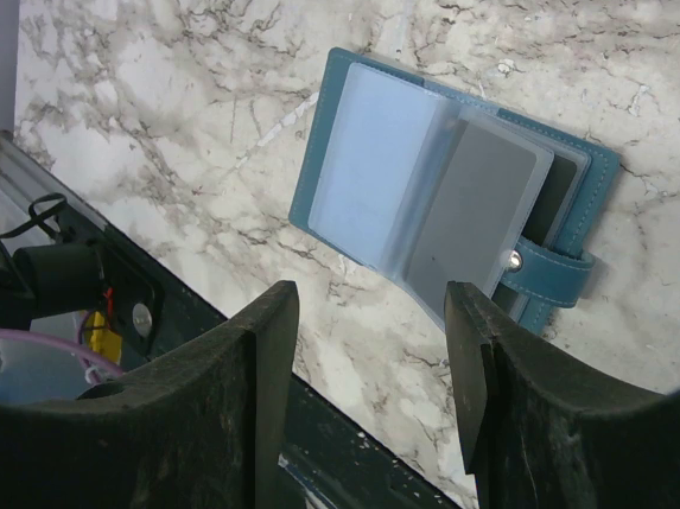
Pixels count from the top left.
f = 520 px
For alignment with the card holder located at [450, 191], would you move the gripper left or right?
Right.
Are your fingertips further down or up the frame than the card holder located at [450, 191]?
Down.
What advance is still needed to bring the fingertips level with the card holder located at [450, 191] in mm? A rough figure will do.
79 mm.
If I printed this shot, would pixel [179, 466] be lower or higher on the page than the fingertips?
Lower.
